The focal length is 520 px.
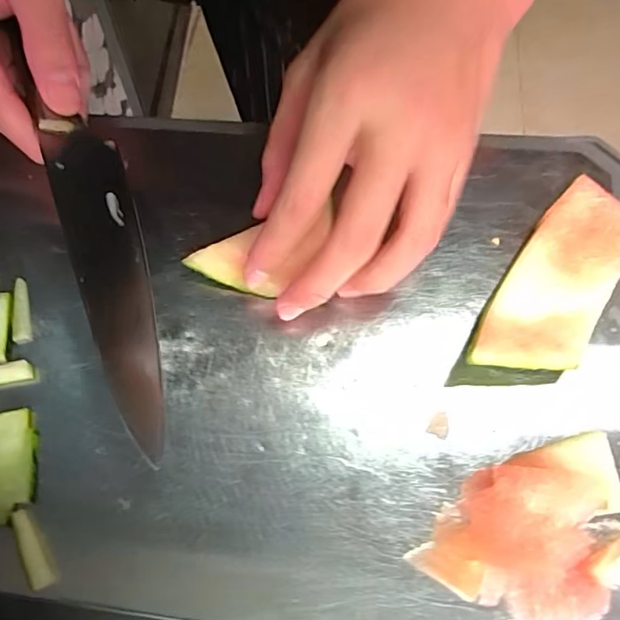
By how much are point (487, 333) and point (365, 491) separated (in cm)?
8.8

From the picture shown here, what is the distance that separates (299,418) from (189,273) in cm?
9.6

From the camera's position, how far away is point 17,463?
0.724 ft

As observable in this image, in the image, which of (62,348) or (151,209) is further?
(151,209)

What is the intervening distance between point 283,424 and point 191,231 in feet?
0.381

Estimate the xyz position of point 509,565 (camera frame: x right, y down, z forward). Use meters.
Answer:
(0.080, 0.104, 0.207)

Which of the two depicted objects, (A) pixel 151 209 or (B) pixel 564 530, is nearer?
(B) pixel 564 530

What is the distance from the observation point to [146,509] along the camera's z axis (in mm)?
218

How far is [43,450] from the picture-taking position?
0.226 meters

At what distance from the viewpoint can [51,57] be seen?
24.7 cm

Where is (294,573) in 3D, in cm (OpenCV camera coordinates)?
(-0.7, 11.4, 21.0)

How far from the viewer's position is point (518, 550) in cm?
20.9

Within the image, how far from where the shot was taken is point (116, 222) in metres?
0.246

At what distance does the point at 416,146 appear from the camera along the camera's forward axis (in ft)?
0.722

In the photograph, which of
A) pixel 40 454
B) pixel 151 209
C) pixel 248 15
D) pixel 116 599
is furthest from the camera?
pixel 248 15

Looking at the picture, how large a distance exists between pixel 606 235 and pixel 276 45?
45.7cm

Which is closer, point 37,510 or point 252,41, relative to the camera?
point 37,510

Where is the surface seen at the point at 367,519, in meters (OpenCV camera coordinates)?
(0.025, 0.093, 0.222)

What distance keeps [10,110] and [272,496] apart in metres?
0.219

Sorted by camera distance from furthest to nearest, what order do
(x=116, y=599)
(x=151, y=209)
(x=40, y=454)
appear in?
(x=151, y=209) → (x=40, y=454) → (x=116, y=599)

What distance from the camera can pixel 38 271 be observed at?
26.8cm

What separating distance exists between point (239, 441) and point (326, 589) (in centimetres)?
7.4

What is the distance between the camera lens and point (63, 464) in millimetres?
224
